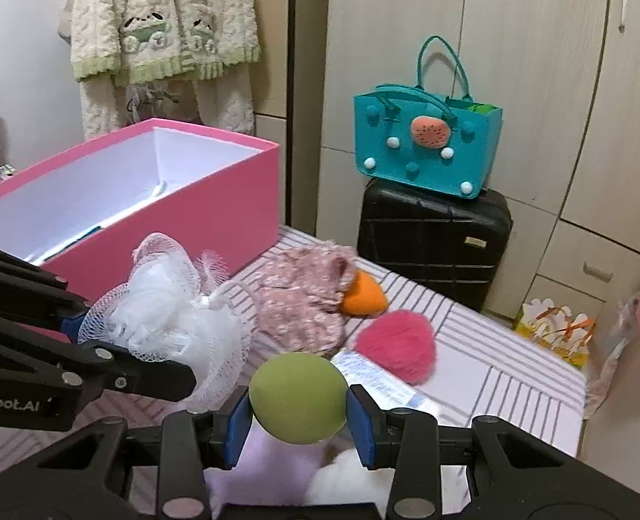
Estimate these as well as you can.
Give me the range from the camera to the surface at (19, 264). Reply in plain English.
15.5 cm from the camera.

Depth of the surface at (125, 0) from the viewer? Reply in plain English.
It's roughly 73.4 cm from the lens.

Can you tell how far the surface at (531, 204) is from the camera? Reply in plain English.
I'd say 92.3 cm.

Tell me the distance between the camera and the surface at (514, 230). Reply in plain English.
The depth is 98.1 cm.

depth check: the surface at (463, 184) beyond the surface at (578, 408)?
Yes.

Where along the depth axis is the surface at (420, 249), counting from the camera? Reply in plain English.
Depth: 88.4 cm.

